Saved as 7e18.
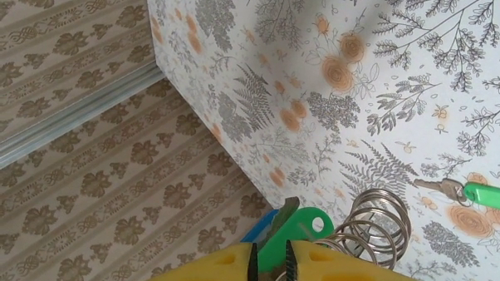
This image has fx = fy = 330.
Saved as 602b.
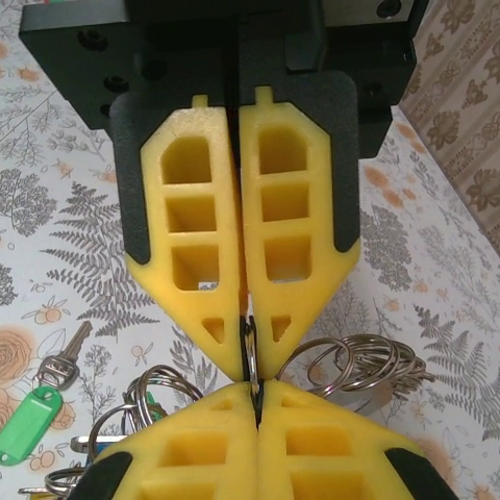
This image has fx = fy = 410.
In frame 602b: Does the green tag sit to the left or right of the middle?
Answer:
Left
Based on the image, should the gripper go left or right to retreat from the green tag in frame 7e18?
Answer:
Left
